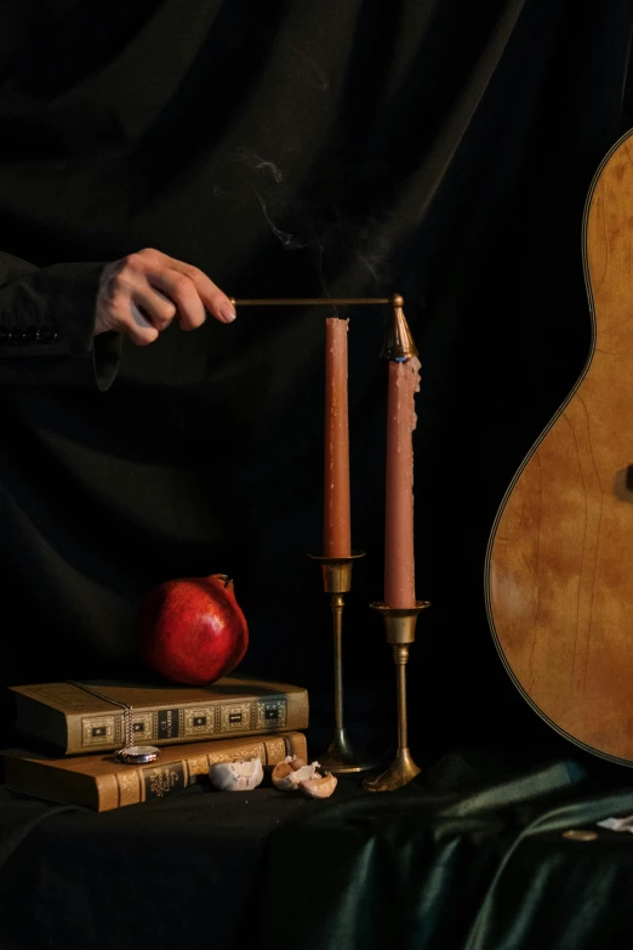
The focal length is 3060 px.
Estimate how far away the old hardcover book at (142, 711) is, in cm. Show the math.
Edge pixels: (14, 721), (309, 711)
Actual size ≈ 24.7 cm
Size in pixels = sqrt((309 - 14)^2 + (721 - 711)^2) = 295 px
Depth = focal length * actual size / size in pixels = 3060 * 24.7 / 295 = 256.2 cm
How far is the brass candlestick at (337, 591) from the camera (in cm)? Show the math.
Edge pixels: (337, 558), (347, 775)
Actual size ≈ 18.5 cm
Size in pixels = sqrt((347 - 337)^2 + (775 - 558)^2) = 217 px
Depth = focal length * actual size / size in pixels = 3060 * 18.5 / 217 = 260.9 cm
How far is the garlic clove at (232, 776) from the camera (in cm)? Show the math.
Edge pixels: (209, 780), (264, 773)
Actual size ≈ 4.5 cm
Size in pixels = sqrt((264 - 209)^2 + (780 - 773)^2) = 55 px
Depth = focal length * actual size / size in pixels = 3060 * 4.5 / 55 = 250.4 cm
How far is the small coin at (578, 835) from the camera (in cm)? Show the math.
Edge pixels: (562, 835), (598, 835)
Actual size ≈ 2.9 cm
Size in pixels = 598 - 562 = 36 px
Depth = focal length * actual size / size in pixels = 3060 * 2.9 / 36 = 246.5 cm
